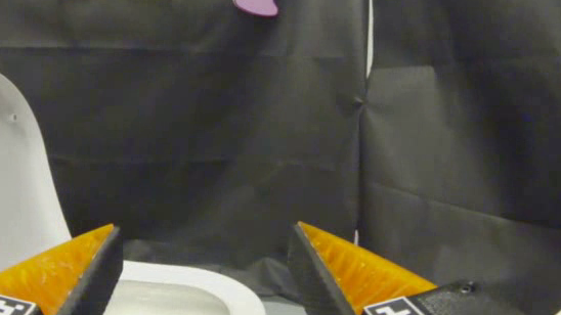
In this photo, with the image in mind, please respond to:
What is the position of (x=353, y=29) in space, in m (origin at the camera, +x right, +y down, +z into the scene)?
(0.247, -0.446, 0.950)

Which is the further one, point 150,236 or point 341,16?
point 150,236

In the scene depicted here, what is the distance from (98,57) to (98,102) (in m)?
0.168

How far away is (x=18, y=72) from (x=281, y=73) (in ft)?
2.929

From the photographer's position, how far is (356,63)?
0.981 meters

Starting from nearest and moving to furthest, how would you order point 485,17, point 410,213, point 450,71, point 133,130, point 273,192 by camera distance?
point 485,17
point 450,71
point 410,213
point 133,130
point 273,192

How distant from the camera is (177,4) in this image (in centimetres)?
87.7

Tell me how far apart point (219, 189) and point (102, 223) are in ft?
1.523

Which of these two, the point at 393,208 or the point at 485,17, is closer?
the point at 485,17

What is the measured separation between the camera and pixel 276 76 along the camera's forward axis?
3.443ft

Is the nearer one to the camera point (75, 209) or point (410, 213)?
point (410, 213)

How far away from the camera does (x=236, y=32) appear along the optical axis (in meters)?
0.965

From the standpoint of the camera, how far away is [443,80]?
71.6 cm

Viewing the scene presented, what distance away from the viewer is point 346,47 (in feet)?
3.236

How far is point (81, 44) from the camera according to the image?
83.3 cm

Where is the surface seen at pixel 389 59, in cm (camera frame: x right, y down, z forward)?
(33.1, -30.9, 89.3)

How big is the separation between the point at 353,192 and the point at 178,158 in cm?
62.4

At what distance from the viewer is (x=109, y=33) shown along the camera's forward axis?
0.846 meters

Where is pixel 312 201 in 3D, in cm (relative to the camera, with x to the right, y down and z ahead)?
(11.9, 18.5, 117.6)

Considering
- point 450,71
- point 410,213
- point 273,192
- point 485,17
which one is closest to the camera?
point 485,17

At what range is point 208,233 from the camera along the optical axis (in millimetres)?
1197

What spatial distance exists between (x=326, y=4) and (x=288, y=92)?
0.361 m

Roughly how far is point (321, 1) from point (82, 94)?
86.4cm
